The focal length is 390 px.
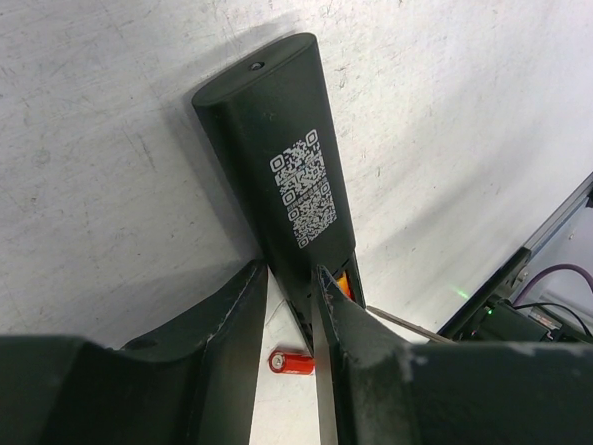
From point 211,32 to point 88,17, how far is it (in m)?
0.029

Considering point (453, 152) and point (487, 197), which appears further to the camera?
point (487, 197)

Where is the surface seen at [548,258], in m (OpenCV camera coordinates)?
(0.348, 0.050, 0.533)

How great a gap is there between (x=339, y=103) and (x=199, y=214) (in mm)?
63

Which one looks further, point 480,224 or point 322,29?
point 480,224

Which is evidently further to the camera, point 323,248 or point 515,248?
point 515,248

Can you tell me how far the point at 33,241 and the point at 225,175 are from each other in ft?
0.175

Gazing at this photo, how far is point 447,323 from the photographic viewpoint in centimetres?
36.3

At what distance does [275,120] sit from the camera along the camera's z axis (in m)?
0.107

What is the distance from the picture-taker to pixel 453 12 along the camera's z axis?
159 mm

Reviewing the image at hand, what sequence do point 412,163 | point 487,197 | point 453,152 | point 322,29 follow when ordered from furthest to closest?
1. point 487,197
2. point 453,152
3. point 412,163
4. point 322,29

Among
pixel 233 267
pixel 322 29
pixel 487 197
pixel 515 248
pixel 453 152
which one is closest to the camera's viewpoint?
pixel 322 29

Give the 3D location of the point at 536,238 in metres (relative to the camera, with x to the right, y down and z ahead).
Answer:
(0.273, 0.018, 0.441)

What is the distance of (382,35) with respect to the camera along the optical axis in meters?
0.139

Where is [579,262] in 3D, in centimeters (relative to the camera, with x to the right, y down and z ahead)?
(46.2, 6.5, 62.8)

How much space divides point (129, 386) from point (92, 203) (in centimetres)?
7.0

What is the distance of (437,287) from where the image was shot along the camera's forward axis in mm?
298

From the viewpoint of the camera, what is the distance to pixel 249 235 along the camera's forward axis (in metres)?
0.141

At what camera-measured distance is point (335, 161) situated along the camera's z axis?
132mm

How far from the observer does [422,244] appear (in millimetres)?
243

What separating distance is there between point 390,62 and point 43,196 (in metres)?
0.123

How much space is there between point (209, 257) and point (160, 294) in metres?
0.020

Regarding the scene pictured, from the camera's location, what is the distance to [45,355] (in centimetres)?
3.3
